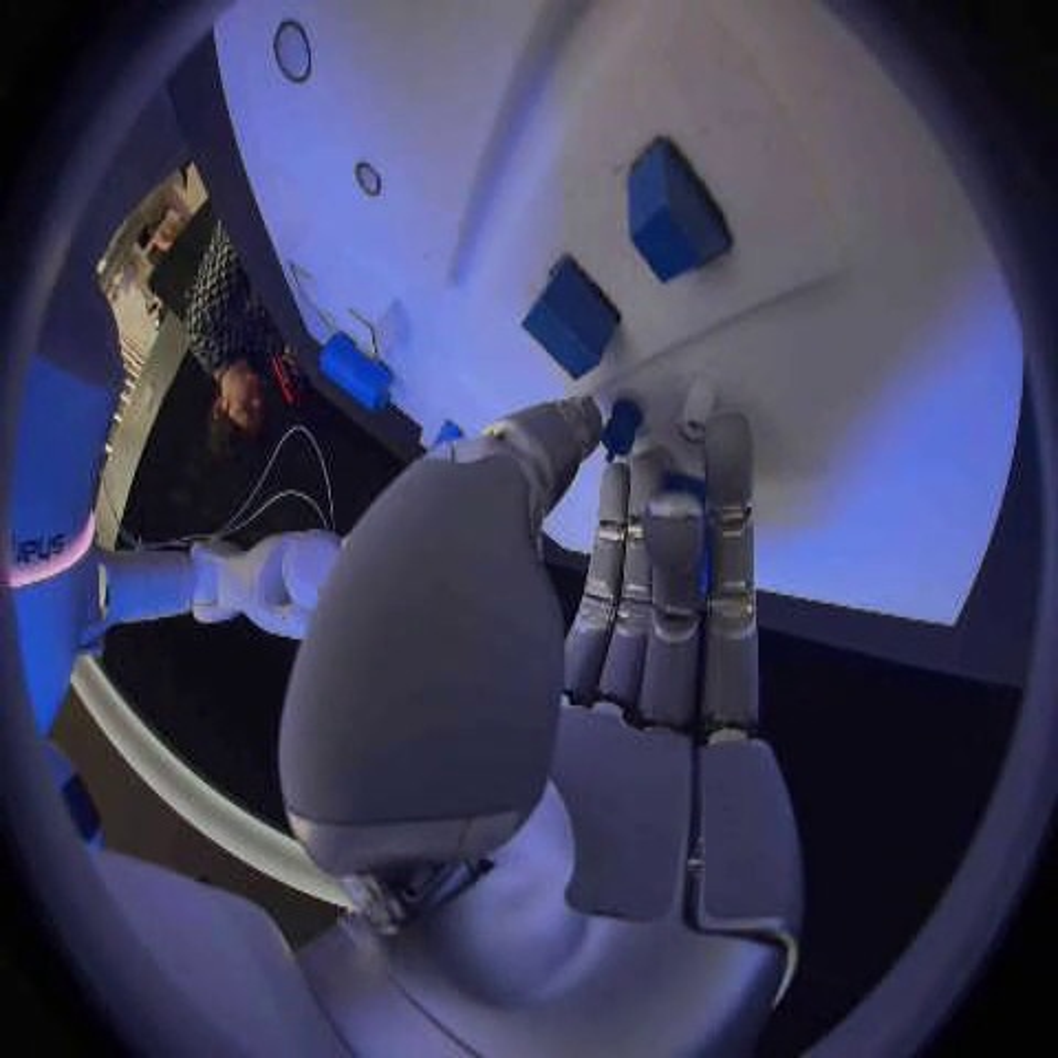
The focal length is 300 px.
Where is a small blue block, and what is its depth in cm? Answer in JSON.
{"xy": [574, 320], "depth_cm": 7.1}
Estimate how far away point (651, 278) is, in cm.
6.1
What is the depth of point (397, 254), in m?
0.096
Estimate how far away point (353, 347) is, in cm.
19.6
